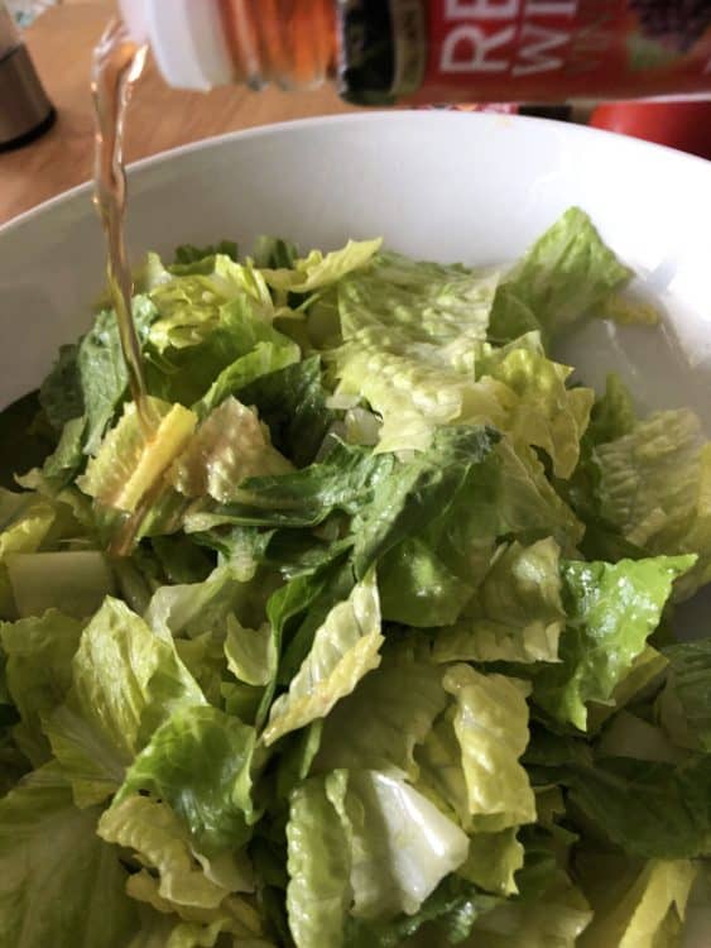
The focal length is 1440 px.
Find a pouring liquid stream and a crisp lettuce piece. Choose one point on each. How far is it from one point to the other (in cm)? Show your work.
Pouring liquid stream: at (110, 209), depth ≈ 42.8 cm
Crisp lettuce piece: at (115, 699), depth ≈ 43.7 cm
Gap in the image plane ≈ 14.8 cm
Depth gap = 43.7 − 42.8 = 0.9 cm
Total distance = √(gap in the image plane² + depth gap²) = √(14.8² + 0.9²) = 14.8 cm
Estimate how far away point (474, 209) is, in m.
0.572
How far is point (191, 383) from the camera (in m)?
0.513
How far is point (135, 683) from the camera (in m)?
0.436
